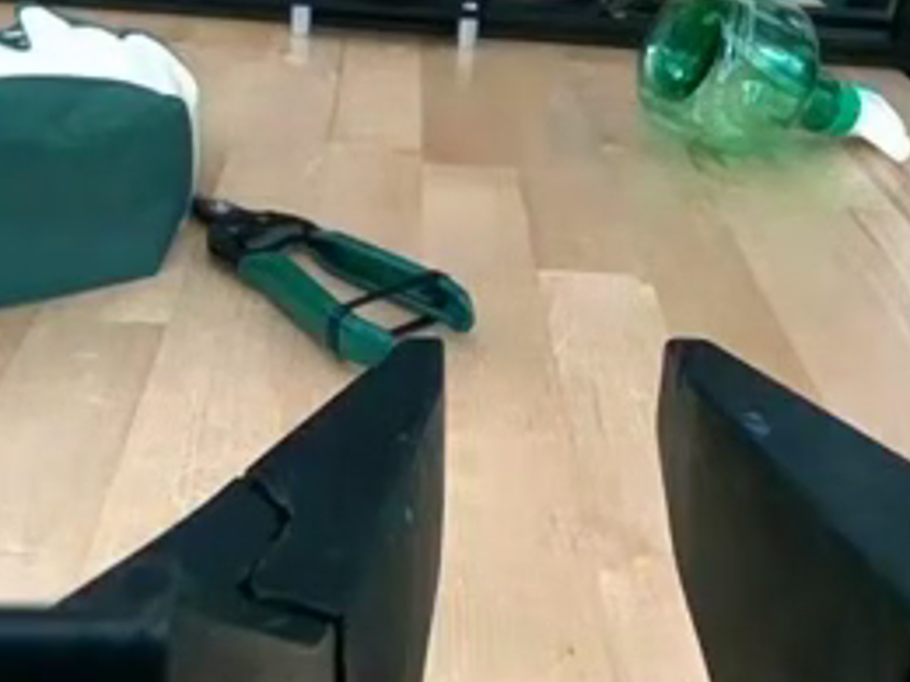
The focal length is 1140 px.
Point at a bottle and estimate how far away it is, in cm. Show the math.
Location: (740, 89)
Endpoints: (754, 152), (811, 24)
Span in the image = sqrt((811 - 754)^2 + (152 - 24)^2) = 140 px
Real span: about 7.3 cm
Depth = focal length * real span / span in the image = 1140 * 7.3 / 140 = 59.4 cm
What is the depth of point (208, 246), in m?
0.46
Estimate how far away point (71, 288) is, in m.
0.42
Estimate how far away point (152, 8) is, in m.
0.75
